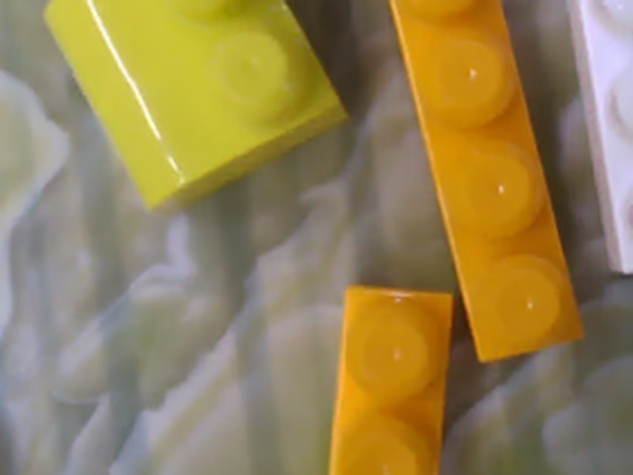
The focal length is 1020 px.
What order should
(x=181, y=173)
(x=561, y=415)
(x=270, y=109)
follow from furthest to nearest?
(x=561, y=415)
(x=181, y=173)
(x=270, y=109)

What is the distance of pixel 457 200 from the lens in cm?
27.8

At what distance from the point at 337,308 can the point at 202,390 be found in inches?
1.90

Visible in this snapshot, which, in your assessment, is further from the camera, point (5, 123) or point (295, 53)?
point (5, 123)

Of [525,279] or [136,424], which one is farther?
[136,424]

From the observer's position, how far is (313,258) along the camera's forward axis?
12.45 inches

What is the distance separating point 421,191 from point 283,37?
0.071 metres

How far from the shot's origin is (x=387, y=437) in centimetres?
27.4

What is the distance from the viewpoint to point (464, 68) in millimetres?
275

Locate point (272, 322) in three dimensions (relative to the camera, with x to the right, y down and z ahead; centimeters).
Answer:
(-1.3, 2.6, 31.7)

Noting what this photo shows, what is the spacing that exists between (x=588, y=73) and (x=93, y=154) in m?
0.152

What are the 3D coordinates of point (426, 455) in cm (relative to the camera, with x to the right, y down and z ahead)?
(3.0, 6.0, 27.8)

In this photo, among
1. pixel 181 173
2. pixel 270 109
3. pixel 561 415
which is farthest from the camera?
pixel 561 415

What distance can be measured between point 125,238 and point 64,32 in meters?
0.065

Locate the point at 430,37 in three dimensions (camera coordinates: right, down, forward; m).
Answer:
(0.032, -0.056, 0.283)

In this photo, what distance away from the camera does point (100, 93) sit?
0.961 ft

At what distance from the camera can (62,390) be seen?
1.063 feet

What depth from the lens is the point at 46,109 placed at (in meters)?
0.325

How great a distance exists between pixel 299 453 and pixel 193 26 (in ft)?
0.432

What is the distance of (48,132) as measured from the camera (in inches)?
12.78

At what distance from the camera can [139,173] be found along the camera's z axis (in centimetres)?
29.3

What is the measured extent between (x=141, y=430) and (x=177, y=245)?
58 millimetres

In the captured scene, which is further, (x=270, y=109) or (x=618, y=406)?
(x=618, y=406)
